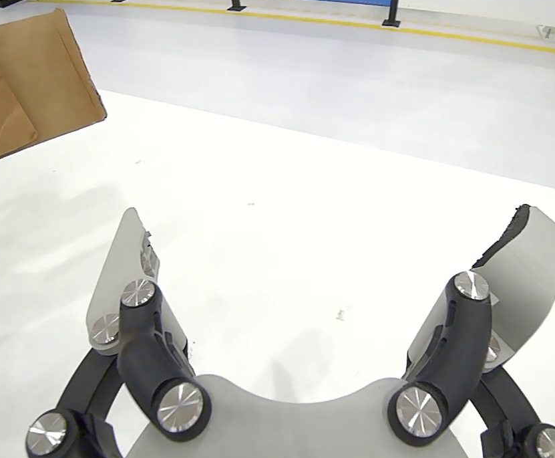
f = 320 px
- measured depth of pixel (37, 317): 32.2 centimetres
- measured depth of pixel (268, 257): 33.5 centimetres
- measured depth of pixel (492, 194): 34.3 centimetres
